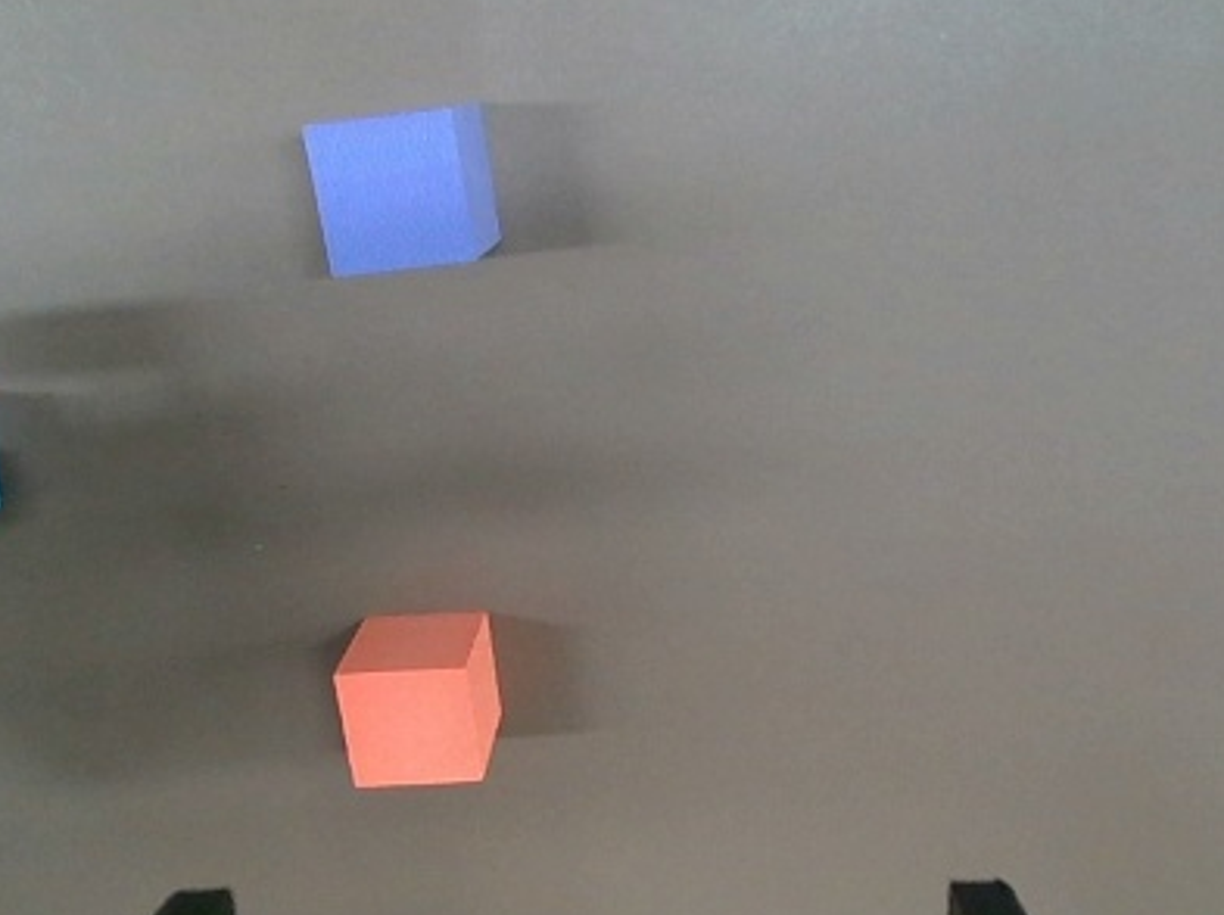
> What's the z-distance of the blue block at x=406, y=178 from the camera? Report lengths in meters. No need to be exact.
0.47
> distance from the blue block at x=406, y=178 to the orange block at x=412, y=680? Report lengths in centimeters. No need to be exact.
22
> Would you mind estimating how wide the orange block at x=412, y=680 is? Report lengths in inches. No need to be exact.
3
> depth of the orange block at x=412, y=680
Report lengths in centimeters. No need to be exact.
55
